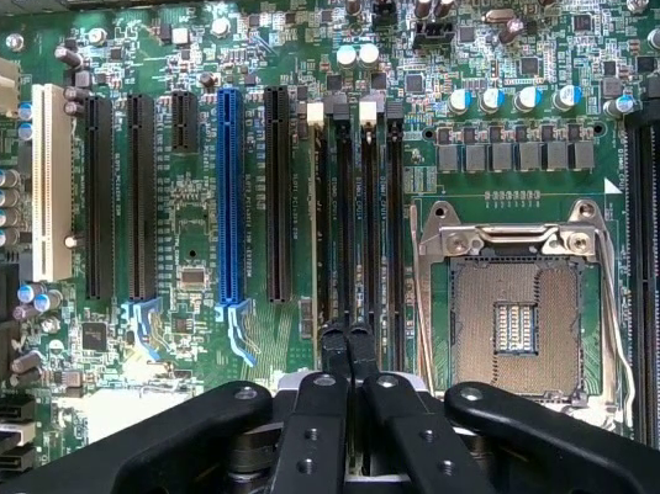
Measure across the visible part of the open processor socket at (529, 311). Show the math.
Real span ~ 7.4 cm
Edge pixels: (421, 314), (616, 310)
Apparent span = sqrt((616 - 421)**2 + (314 - 310)**2) = 195 px
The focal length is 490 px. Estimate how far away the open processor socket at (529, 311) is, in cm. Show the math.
Depth = focal length * real span / apparent span = 490 * 7.4 / 195 = 18.6 cm
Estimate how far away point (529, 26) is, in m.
0.196
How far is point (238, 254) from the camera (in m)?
0.204
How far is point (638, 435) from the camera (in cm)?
18.5
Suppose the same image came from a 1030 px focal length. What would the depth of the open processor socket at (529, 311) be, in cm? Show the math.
Depth = focal length * real span / apparent span = 1030 * 7.4 / 195 = 39.1 cm
